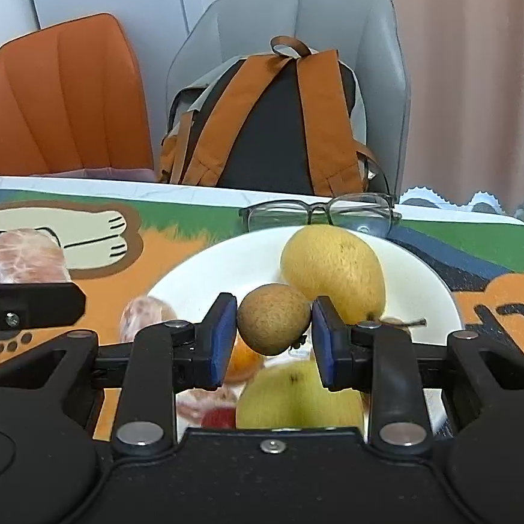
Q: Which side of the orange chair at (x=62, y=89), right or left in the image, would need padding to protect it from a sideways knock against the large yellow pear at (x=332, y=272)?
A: right
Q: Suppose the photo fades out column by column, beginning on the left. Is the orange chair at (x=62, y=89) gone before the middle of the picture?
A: yes
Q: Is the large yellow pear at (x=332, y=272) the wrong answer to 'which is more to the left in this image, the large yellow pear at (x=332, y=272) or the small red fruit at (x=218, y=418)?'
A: yes
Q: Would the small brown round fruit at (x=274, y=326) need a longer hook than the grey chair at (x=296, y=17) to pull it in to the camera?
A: no
